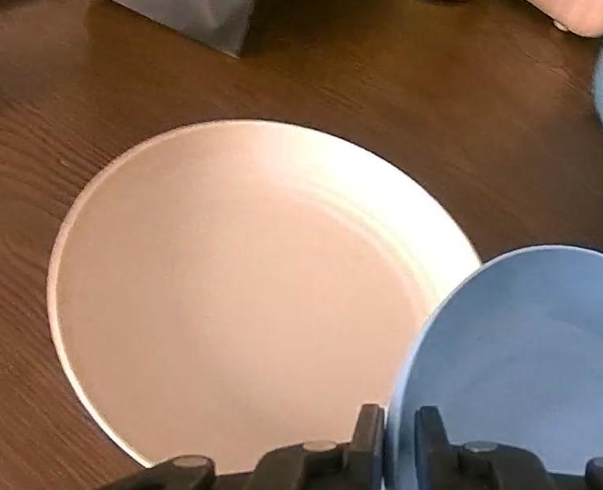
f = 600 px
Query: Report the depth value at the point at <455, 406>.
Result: 6.8 inches
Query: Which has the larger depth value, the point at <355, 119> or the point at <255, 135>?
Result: the point at <355, 119>
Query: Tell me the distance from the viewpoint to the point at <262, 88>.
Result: 15.2 inches
